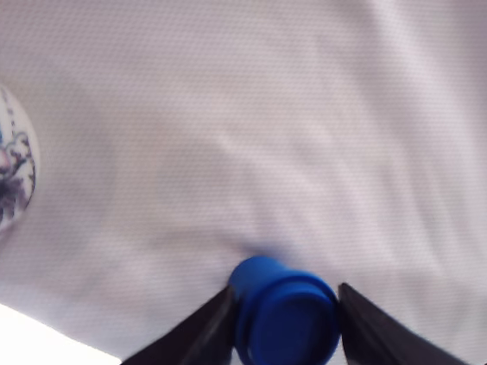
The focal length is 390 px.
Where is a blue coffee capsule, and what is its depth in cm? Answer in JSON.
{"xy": [284, 332], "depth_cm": 12.1}
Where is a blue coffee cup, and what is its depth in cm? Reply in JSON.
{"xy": [6, 168], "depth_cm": 10.7}
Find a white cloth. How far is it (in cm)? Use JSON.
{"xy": [336, 130], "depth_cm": 16.4}
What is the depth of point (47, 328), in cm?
14.7
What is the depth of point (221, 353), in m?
0.110
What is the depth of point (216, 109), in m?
0.151
